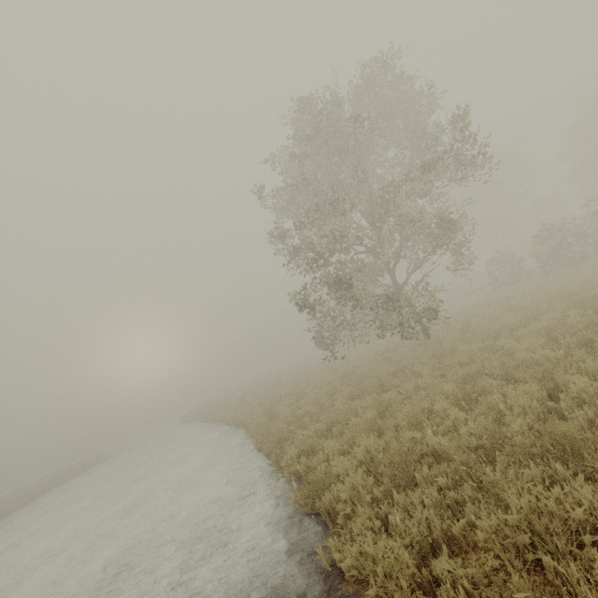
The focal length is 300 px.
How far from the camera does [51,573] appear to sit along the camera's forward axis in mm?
8719

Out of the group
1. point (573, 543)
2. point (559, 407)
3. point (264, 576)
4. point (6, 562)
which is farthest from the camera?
point (6, 562)

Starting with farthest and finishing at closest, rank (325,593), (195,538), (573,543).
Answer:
(195,538) → (325,593) → (573,543)

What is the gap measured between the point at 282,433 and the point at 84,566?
6300 mm

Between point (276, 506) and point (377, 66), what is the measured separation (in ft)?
60.4

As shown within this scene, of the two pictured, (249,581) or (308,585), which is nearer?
(308,585)

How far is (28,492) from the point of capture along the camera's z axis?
1064 inches

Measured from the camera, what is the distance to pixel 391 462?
5512mm

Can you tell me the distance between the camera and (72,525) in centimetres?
1300

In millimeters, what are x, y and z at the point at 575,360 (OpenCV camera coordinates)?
(5483, 1215, 5938)

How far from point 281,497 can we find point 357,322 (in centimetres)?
983

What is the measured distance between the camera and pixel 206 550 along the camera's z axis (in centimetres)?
619

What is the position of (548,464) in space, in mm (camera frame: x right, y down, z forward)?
(3113, 2074, 3738)

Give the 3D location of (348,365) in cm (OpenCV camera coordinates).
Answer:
(307, 410, 1836)

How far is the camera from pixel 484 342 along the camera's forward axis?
34.3ft

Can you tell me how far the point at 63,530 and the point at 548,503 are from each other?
58.9 ft

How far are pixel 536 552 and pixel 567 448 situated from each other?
1360 millimetres

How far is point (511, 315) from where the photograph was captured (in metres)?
13.1

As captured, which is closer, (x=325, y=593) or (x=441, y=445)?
(x=325, y=593)

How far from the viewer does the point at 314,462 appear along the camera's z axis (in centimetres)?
697

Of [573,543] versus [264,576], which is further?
[264,576]
